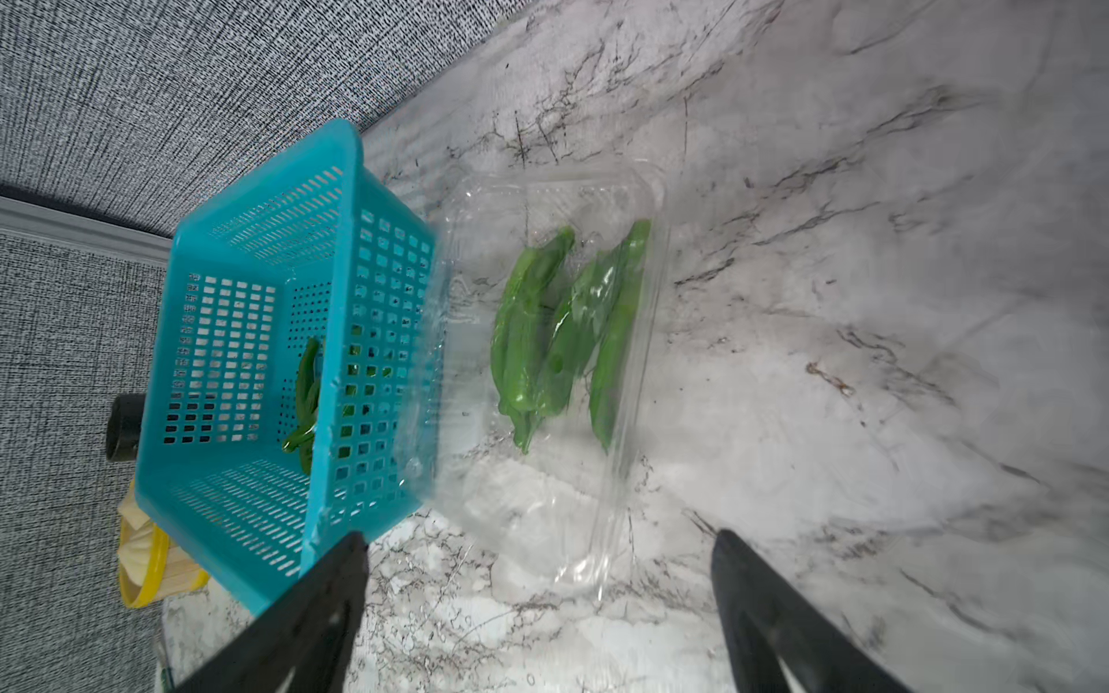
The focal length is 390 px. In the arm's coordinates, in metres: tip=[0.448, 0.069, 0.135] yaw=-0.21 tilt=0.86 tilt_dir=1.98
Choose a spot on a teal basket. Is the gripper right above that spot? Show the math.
Teal basket: pixel (240, 480)
Where the gripper would land: (678, 488)
Error right in the picture ≈ -0.384 m
Error up in the picture ≈ -0.022 m (as if seen from straight overhead; perspective puts the point's pixel above the landing spot)
Picture right, in the arm's axes = (cos(yaw), sin(yaw)) = (cos(-0.21), sin(-0.21)) = (0.978, -0.208)
Picture up, in the arm's axes = (-sin(yaw), cos(yaw)) = (0.208, 0.978)
Move = error right × picture right + error up × picture up = -0.384 × (0.978, -0.208) + (-0.022) × (0.208, 0.978) = (-0.380, 0.058) m
New position = tip + move = (0.448, 0.069) + (-0.380, 0.058) = (0.068, 0.127) m
Length of the move = √((-0.380)² + 0.058²) = 0.384 m
Lined up (within 0.02 m)? 0.384 ≥ 0.02, so no
